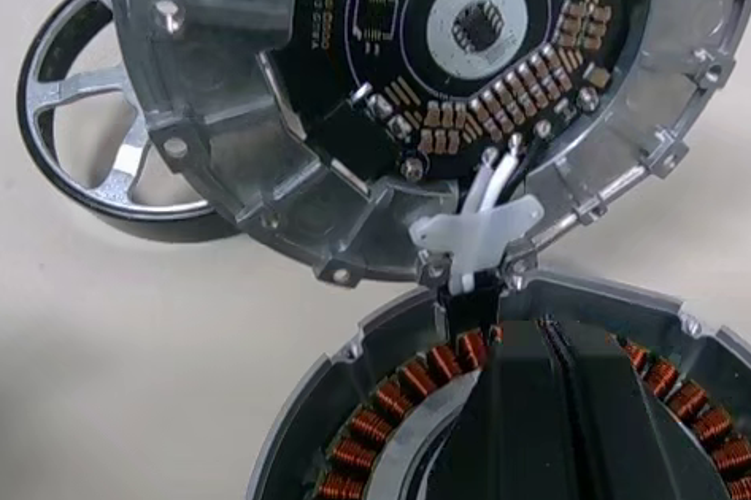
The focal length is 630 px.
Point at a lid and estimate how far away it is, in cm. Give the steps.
Position in the image: (408, 83)
Edges: (135, 88), (718, 88)
Apparent size = 718 - 135 = 583 px
Actual size ≈ 9.1 cm
Depth = focal length * actual size / apparent size = 630 * 9.1 / 583 = 9.8 cm
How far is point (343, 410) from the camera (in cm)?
11.3
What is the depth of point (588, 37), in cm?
10.0
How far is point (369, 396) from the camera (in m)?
0.117
